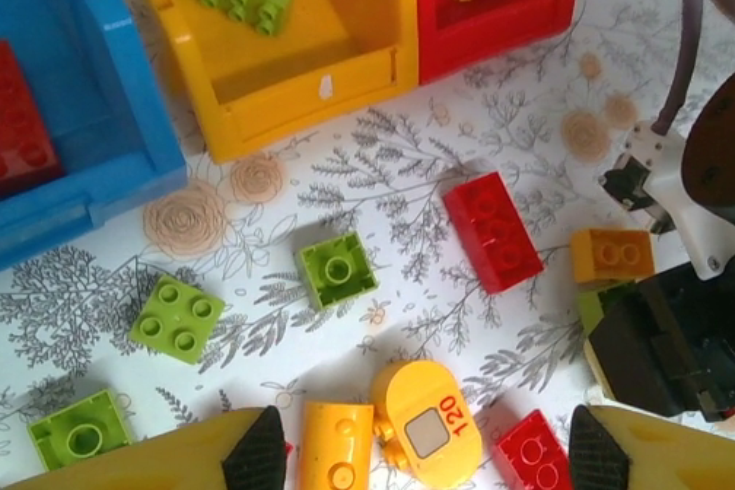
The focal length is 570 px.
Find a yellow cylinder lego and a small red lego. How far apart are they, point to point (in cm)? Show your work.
Yellow cylinder lego: at (336, 455), depth ≈ 25.7 cm
Small red lego: at (533, 461), depth ≈ 29.7 cm
Gap across the image ≈ 10.0 cm
Depth gap = 29.7 − 25.7 = 4.0 cm
Distance = √(gap across the image² + depth gap²) = √(10.0² + 4.0²) = 10.8 cm
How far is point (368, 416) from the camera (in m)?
0.269
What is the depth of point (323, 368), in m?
0.293
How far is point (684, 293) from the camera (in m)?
0.243
